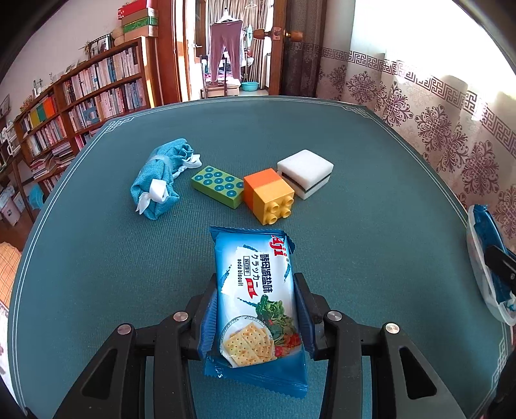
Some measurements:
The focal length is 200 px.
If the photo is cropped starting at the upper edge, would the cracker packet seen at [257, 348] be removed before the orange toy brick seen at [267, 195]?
No

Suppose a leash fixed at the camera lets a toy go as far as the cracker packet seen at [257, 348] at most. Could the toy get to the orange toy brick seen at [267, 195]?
No

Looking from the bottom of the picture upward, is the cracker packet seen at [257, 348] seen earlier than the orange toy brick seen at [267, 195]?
Yes

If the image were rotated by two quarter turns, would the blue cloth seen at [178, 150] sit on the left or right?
Right

